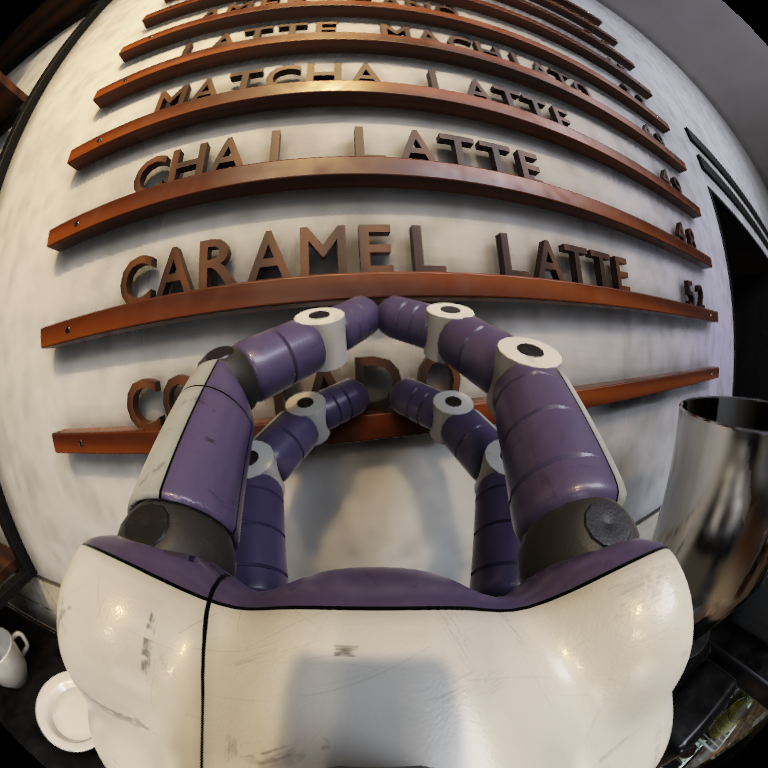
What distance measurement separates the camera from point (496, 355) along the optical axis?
0.118m

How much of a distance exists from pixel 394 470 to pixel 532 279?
0.201 meters

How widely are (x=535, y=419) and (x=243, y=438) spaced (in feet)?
0.283

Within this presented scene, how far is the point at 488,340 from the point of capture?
0.411ft

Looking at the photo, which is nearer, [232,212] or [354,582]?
[354,582]

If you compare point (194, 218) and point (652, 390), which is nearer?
point (194, 218)

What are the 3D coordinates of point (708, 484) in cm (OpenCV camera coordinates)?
(25.6, 7.9, 13.6)

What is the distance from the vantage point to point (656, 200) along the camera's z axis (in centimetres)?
28.7

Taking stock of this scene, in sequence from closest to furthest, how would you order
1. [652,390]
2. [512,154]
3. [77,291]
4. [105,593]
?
[105,593], [77,291], [512,154], [652,390]

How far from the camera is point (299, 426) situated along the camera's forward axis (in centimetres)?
17.0

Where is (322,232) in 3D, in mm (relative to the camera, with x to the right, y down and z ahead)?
(-49, -120, 222)

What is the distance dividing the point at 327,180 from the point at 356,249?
0.205ft

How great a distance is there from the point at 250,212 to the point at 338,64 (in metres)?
0.189

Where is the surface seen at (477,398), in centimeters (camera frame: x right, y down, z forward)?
(7.8, 1.2, 25.0)

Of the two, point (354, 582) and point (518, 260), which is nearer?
point (354, 582)

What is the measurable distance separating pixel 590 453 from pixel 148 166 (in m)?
0.355

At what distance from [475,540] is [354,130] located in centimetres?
30.5

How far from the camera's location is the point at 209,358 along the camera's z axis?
10.8 centimetres

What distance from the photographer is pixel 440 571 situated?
10.75 inches

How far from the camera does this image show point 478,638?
29 mm

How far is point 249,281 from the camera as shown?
19.6 cm

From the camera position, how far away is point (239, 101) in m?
0.171

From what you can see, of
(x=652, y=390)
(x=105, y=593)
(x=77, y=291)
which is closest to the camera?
(x=105, y=593)
